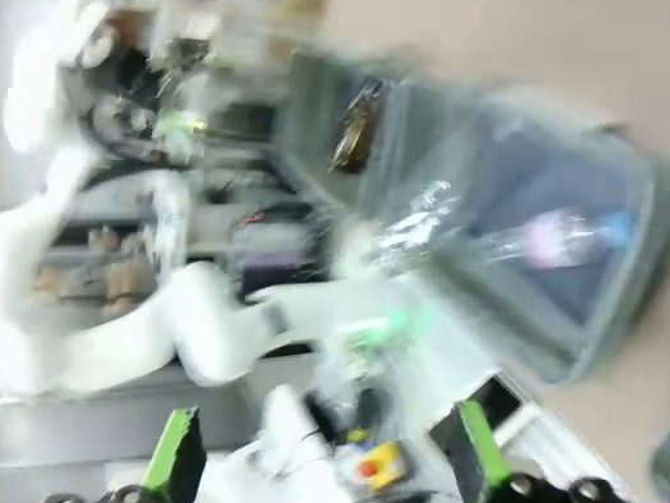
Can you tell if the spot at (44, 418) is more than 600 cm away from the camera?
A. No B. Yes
A. No

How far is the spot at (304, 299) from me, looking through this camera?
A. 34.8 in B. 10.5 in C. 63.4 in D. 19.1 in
A. 34.8 in

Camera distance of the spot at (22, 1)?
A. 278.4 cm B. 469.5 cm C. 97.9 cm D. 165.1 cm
A. 278.4 cm

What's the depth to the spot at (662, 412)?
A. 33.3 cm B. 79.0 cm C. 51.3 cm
A. 33.3 cm

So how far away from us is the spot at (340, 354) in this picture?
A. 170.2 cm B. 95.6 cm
B. 95.6 cm

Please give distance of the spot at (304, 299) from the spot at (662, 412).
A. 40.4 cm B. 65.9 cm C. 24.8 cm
B. 65.9 cm

